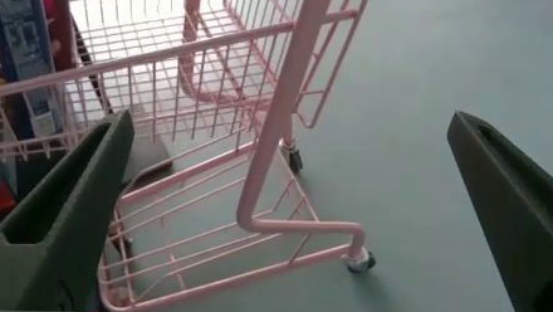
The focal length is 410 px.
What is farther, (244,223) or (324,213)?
(324,213)

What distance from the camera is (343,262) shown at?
1056 mm

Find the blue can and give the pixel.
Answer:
[15,38]

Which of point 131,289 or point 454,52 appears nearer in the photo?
point 131,289

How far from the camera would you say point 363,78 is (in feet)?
4.86

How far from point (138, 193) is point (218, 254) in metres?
0.27

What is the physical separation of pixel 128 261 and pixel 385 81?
1033mm

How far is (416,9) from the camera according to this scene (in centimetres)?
179.7

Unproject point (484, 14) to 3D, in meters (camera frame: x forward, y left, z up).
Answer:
(1.802, -0.894, 0.610)

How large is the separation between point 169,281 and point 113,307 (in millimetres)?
158

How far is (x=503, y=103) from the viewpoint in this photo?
1.47m

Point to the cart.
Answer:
(233, 101)

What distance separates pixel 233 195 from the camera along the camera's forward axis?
1151 millimetres

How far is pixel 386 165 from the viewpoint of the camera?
1256mm

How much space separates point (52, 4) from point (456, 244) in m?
1.06

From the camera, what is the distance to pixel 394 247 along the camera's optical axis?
3.599 ft

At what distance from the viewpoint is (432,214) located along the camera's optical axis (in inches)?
45.76

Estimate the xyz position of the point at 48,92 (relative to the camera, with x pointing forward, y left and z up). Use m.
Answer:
(0.434, 0.248, 0.069)

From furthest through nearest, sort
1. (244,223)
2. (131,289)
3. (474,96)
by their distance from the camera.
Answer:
(474,96) > (131,289) > (244,223)
